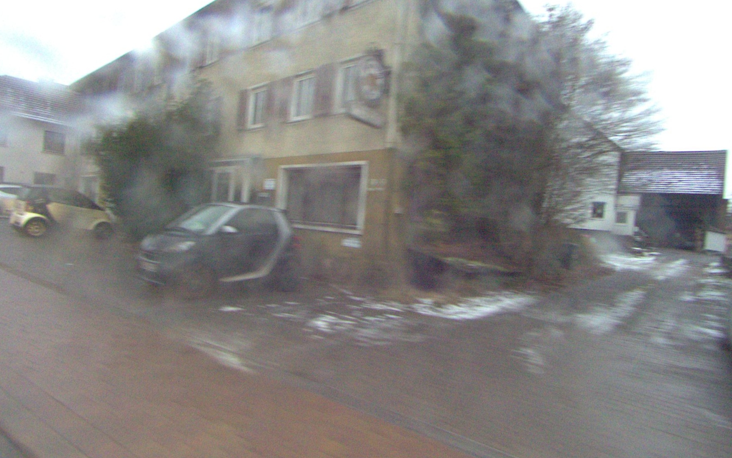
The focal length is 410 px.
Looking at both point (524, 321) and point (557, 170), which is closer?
point (524, 321)

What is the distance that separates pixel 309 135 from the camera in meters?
10.6

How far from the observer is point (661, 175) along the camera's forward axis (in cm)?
4111

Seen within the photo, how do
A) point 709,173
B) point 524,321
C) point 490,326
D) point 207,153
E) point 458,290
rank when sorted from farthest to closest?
point 709,173 > point 207,153 > point 458,290 > point 524,321 > point 490,326

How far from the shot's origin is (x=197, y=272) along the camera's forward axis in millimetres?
6229

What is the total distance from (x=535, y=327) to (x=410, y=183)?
3.82 metres

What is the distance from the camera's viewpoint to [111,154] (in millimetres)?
12037

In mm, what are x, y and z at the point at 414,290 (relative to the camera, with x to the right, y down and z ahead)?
(985, 1209, 8320)

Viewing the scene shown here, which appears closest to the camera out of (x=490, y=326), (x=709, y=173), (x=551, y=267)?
(x=490, y=326)

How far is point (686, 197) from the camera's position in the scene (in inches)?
1523

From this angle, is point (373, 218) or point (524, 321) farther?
point (373, 218)

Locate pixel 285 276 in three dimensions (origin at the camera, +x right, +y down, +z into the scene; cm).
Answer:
(-150, 86, 757)

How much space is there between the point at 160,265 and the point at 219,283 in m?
0.90

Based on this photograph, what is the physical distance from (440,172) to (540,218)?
333cm

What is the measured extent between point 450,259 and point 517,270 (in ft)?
9.10

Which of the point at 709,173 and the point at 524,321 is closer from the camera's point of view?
the point at 524,321

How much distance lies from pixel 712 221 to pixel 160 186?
50513 millimetres

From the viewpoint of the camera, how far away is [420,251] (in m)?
9.04

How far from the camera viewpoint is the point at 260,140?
12049 mm

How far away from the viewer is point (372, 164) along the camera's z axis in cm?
913

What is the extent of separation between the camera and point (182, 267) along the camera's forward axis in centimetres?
599

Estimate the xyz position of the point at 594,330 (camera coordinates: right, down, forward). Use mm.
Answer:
(3865, 1649, 6897)

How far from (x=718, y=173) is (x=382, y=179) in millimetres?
45153
